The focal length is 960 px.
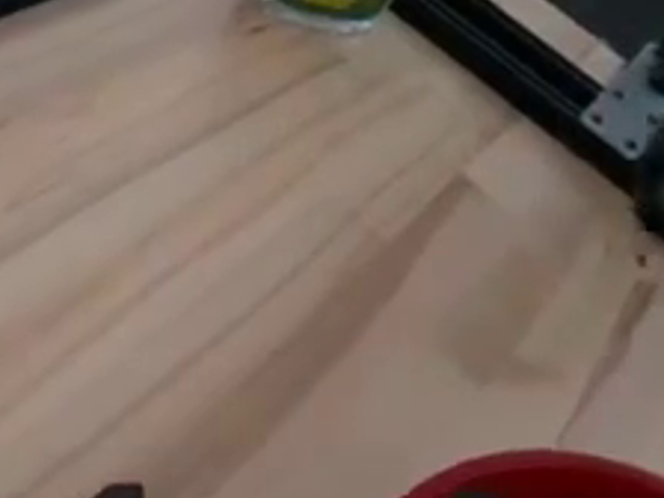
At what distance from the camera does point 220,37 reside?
2.078 ft

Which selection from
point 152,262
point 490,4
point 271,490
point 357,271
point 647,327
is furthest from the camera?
point 490,4

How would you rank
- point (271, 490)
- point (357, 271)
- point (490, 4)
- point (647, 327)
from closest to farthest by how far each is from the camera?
point (271, 490), point (357, 271), point (647, 327), point (490, 4)

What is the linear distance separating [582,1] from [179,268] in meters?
2.862

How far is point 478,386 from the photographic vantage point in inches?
20.44

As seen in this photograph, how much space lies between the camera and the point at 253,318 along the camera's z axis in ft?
1.566

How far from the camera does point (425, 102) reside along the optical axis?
0.691 meters

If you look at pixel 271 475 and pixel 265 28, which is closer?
pixel 271 475

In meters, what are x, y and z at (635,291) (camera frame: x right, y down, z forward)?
(0.196, 0.030, 0.651)

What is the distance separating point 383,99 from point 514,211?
0.115 meters

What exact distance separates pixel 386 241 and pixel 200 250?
12.3cm

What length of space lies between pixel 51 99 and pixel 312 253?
164 mm

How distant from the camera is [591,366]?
57.6 cm

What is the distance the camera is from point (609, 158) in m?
0.734

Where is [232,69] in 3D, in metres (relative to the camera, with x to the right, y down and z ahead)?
(-0.064, -0.110, 0.613)

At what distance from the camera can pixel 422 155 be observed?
2.111 feet

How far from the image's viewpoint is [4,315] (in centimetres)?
41.1

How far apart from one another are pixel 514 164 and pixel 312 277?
22.9 cm

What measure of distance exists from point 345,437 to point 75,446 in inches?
5.21

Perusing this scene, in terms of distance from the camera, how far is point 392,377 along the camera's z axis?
19.47 inches

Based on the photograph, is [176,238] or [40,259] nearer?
[40,259]

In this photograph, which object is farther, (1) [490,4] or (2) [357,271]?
(1) [490,4]

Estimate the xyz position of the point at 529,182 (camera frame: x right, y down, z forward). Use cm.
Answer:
(13.1, -4.3, 68.2)
